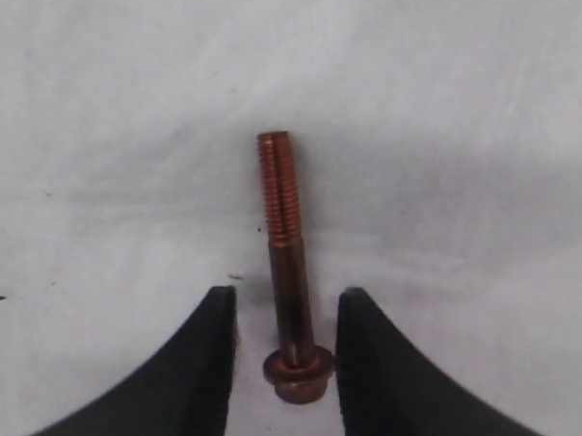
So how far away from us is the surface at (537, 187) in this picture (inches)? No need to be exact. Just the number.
6
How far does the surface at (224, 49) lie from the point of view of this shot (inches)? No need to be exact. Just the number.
5
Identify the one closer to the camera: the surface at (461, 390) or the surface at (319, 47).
surface at (461, 390)
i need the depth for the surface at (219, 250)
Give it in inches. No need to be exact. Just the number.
6
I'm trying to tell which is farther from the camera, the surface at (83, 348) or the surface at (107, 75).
surface at (83, 348)
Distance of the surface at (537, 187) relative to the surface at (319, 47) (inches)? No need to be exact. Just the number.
3
